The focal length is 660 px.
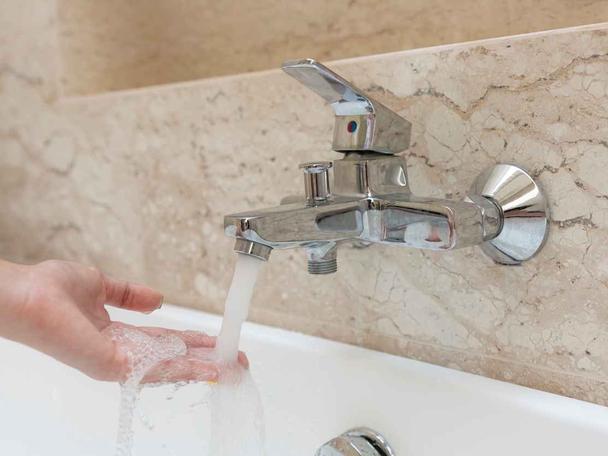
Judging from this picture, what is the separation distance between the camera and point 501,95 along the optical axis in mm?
626

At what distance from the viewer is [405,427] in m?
0.68

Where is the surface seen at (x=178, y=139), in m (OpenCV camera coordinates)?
(-0.18, -0.13, 0.94)

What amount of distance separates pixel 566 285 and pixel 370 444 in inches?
10.2

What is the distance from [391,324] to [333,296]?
0.28 ft

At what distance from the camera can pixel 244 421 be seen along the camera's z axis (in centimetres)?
66

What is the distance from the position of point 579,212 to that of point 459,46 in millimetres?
198

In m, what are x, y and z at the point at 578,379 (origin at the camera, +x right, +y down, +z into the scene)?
(0.25, 0.14, 0.61)

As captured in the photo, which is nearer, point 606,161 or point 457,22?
point 606,161

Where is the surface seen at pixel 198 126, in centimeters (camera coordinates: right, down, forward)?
(-15, -14, 91)

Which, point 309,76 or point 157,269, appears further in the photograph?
point 157,269

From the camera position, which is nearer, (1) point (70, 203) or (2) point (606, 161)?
(2) point (606, 161)

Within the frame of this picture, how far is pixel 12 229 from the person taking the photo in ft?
4.05

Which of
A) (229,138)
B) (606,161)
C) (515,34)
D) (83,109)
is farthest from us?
(83,109)

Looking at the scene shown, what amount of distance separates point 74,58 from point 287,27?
0.39 meters

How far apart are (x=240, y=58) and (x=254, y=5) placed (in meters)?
0.08

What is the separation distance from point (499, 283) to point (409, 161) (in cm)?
16

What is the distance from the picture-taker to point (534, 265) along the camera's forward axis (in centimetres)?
63

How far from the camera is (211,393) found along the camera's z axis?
64cm

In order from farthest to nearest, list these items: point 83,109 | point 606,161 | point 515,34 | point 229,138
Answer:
point 83,109 → point 229,138 → point 515,34 → point 606,161

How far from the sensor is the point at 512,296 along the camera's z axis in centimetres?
64

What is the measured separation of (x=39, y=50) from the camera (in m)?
1.14

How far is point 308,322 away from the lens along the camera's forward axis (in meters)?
0.83
